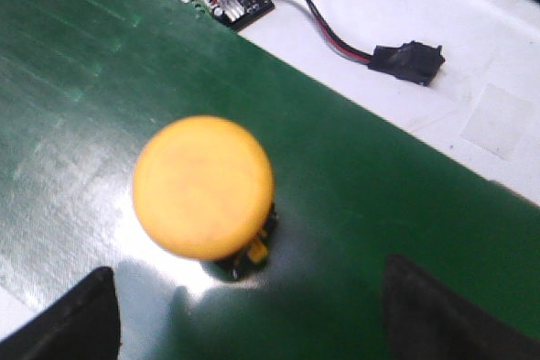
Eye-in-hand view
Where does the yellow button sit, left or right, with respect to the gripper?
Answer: left
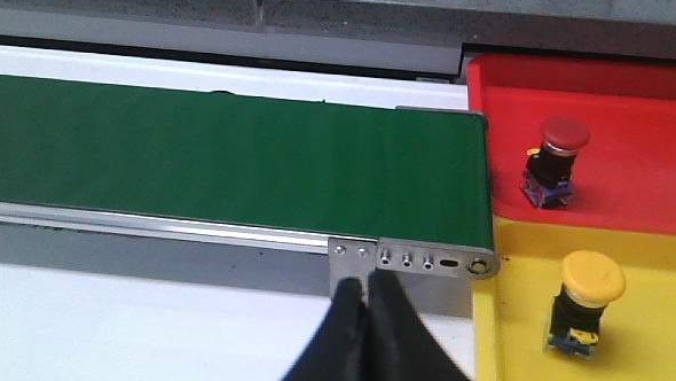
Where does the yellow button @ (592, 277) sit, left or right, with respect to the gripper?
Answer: right
